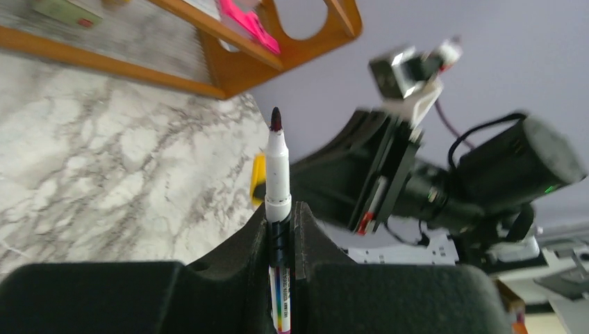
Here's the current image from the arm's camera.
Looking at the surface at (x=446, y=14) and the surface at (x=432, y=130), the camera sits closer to the surface at (x=446, y=14).
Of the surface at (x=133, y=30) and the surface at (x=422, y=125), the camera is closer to the surface at (x=133, y=30).
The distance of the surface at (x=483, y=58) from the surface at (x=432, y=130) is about 0.18 metres.
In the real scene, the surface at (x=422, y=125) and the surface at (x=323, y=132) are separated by 0.24 metres, point to point.
